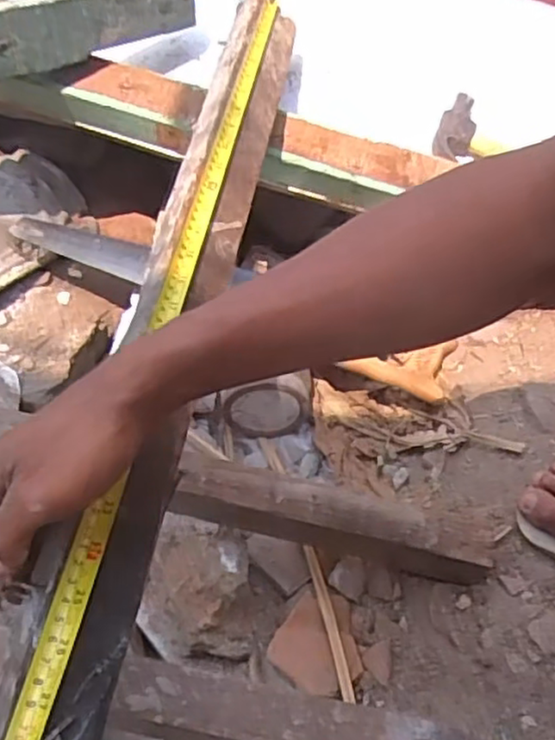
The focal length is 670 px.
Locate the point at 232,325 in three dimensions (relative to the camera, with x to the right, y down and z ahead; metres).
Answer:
(-0.021, -0.021, 0.316)

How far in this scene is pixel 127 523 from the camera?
385mm

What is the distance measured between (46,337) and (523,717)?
58.0 centimetres

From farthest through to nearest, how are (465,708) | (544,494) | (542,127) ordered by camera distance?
(542,127) → (544,494) → (465,708)

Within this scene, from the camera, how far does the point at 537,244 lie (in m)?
0.31

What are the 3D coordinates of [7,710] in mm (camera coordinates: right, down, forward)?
(-126, 159, 308)

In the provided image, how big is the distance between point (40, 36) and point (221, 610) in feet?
1.82

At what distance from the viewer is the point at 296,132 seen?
681 millimetres

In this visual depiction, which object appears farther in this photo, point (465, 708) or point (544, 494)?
point (544, 494)

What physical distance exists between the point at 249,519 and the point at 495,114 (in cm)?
70.3

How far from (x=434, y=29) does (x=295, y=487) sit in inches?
25.76

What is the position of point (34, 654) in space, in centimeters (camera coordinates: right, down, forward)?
(-11.9, 13.9, 32.5)

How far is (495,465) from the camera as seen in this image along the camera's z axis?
63.9 centimetres

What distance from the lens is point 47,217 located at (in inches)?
31.10

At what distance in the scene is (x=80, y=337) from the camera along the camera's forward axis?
2.474 ft

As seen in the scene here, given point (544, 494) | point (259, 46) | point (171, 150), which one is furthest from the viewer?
point (171, 150)

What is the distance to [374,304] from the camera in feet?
1.04

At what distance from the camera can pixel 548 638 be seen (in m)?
0.52

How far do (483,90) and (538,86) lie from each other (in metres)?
0.07

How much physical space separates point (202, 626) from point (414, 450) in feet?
0.93

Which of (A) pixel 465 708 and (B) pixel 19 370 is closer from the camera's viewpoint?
(A) pixel 465 708

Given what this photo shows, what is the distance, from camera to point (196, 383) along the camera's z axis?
1.084 ft
